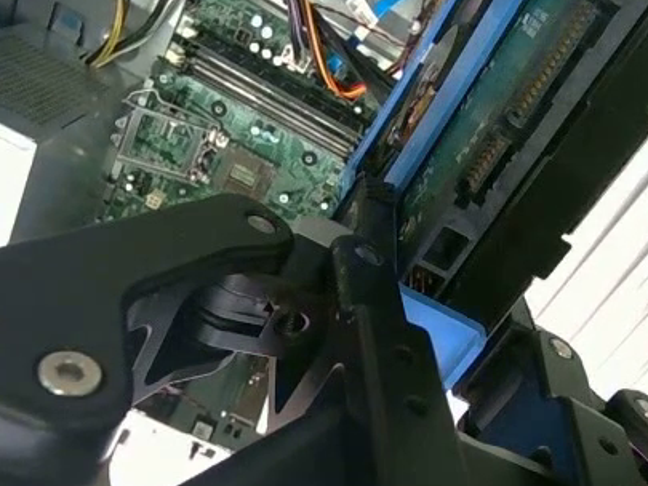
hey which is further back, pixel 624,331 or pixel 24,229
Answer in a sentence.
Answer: Pixel 624,331 is further away.
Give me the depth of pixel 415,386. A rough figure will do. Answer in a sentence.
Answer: Pixel 415,386 sits about 9 centimetres away.
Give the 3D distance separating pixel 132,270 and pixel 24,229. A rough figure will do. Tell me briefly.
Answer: Approximately 35 centimetres.
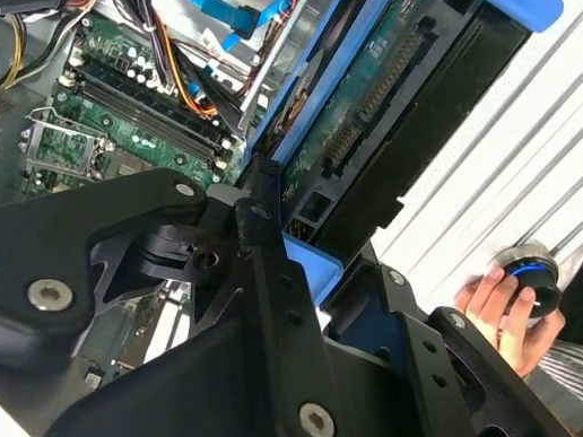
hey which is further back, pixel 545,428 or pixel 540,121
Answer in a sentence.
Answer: Pixel 540,121 is further away.
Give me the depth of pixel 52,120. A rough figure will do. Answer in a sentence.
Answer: Pixel 52,120 sits about 40 centimetres away.
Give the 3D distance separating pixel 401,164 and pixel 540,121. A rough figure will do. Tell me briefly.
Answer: Approximately 37 centimetres.
